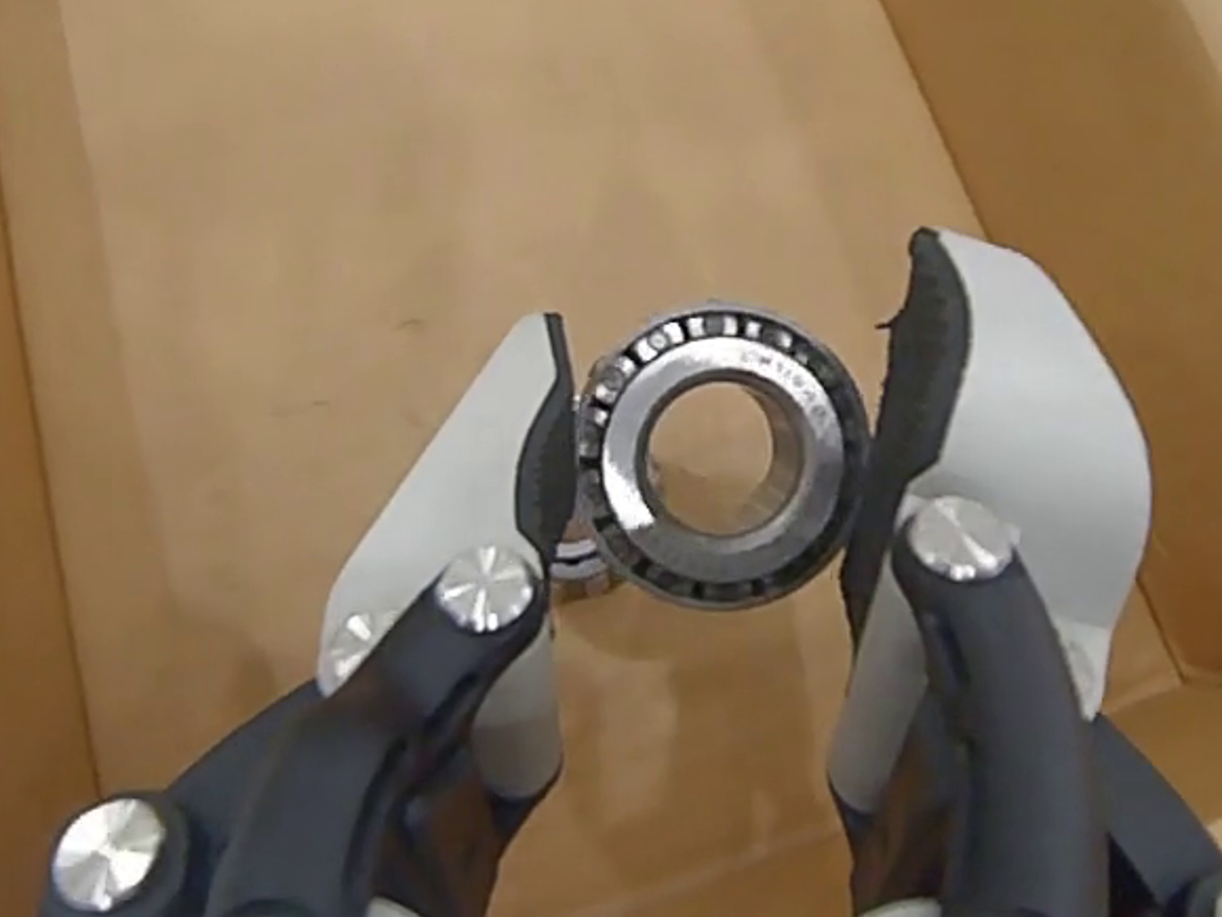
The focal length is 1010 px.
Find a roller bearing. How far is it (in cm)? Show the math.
Position in the image: (740, 568)
Edge pixels: (694, 608), (743, 309)
Apparent size = sqrt((743 - 694)^2 + (608 - 309)^2) = 303 px
Physical size ≈ 3.6 cm
Distance from the camera = focal length * physical size / apparent size = 1010 * 3.6 / 303 = 12.0 cm
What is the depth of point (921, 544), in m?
0.084
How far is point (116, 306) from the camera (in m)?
0.200
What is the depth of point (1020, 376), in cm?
9.7
